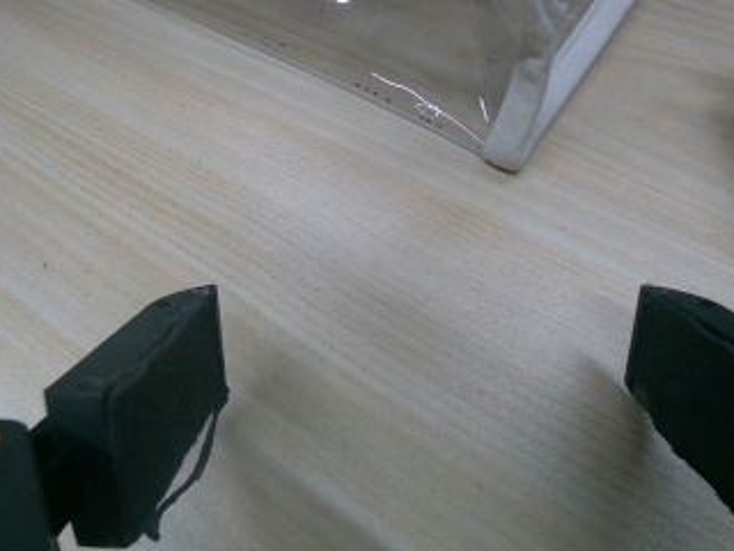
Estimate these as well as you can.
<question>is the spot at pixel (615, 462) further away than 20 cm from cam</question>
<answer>Nope.</answer>
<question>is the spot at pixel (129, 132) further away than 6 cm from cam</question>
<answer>Yep.</answer>
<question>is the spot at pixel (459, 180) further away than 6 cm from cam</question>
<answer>Yep.</answer>
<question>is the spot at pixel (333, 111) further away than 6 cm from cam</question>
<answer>Yep.</answer>
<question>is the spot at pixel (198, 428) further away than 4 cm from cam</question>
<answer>Yep.</answer>
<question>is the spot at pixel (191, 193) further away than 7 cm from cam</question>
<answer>Yep.</answer>
